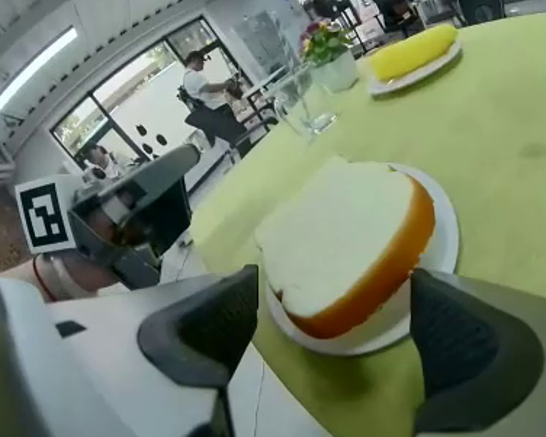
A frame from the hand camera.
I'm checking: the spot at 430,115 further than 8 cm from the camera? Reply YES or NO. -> YES
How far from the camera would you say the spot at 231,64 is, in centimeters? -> 392.2 cm
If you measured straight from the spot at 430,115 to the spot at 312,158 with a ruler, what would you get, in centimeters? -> 16.5 cm
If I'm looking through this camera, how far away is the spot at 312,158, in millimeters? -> 294 mm
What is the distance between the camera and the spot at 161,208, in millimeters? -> 269 mm
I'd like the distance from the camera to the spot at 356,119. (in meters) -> 0.277 m
